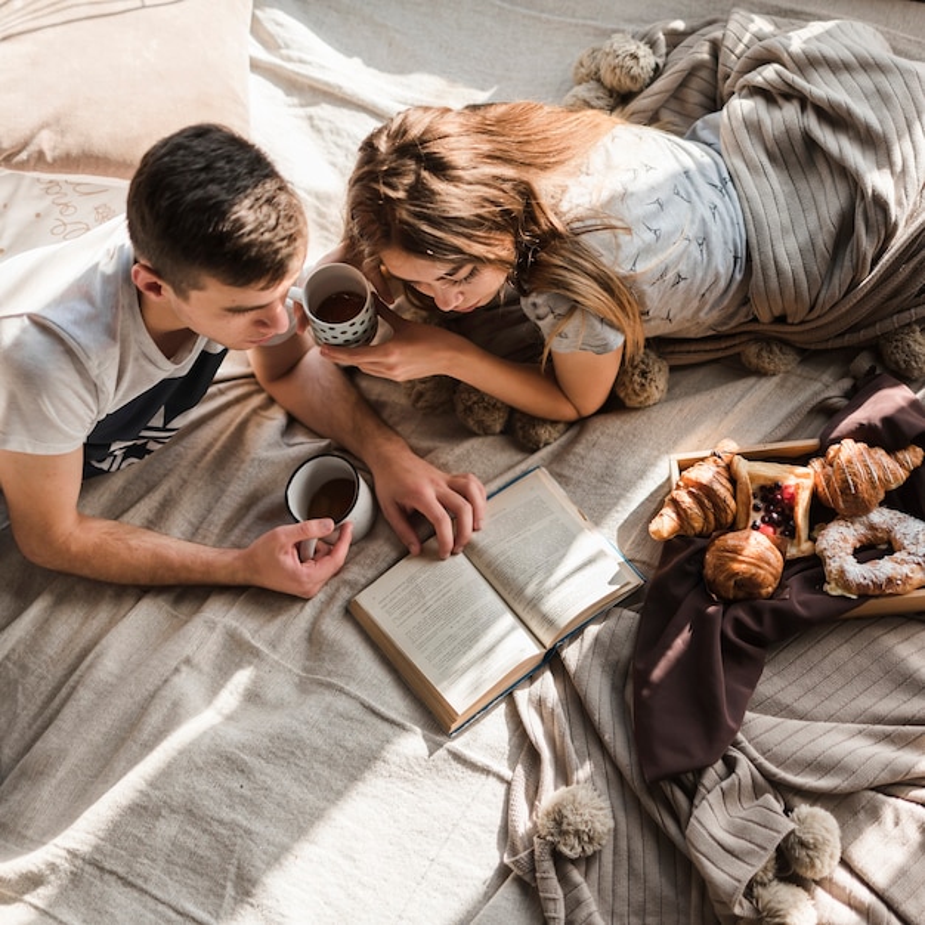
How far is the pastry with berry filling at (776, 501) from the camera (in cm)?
133.8
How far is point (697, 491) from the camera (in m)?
1.33
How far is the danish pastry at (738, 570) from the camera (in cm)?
128.6
